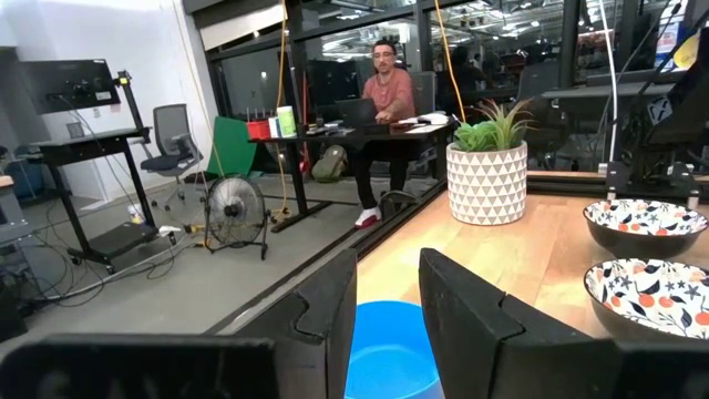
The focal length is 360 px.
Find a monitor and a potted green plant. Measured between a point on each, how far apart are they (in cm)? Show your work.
Monitor: at (70, 84), depth ≈ 259.2 cm
Potted green plant: at (485, 153), depth ≈ 56.4 cm
Offset in the image plane ≈ 243.3 cm
Depth offset = 259.2 - 56.4 = 202.8 cm
Straight-line distance = √(offset in the image plane² + depth offset²) = √(243.3² + 202.8²) = 316.7 cm
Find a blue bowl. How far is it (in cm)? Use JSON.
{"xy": [392, 372], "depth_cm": 32.8}
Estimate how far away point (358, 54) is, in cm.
350.5
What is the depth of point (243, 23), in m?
4.098
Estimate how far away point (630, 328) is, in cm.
27.3
